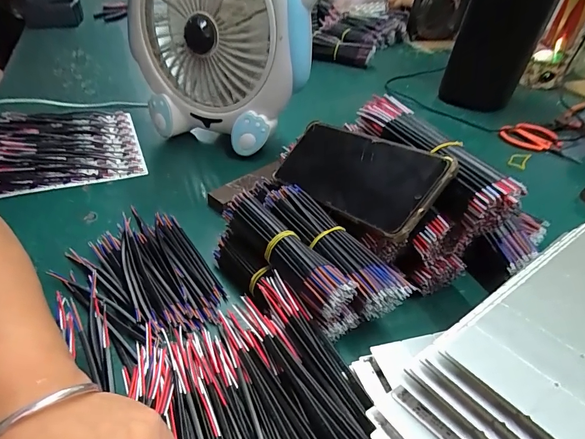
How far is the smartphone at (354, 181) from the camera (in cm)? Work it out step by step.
Edges: (294, 145), (435, 202)
Actual size parallel to the image plane ~ 13.9 cm
Size in pixels = sqrt((435 - 294)**2 + (202 - 145)**2) = 152 px
Focal length ~ 360 px
Depth = focal length * actual size / size in pixels = 360 * 13.9 / 152 = 32.9 cm
